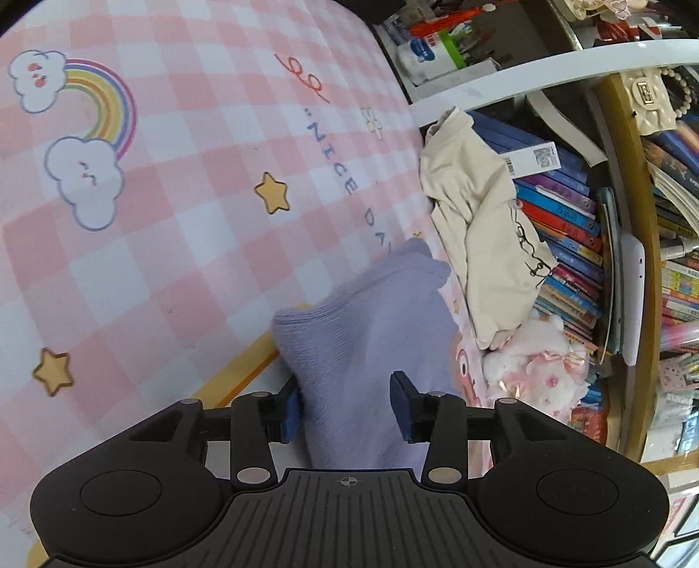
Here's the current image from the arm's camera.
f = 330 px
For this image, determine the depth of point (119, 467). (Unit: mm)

52 mm.

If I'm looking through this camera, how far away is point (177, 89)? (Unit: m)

0.123 m.

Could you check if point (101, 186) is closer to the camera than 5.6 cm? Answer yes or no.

No.

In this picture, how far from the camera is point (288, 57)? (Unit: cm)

20.1 cm.

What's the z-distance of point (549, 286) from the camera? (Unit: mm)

504 mm.

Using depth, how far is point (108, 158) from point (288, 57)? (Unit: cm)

17.7 cm.

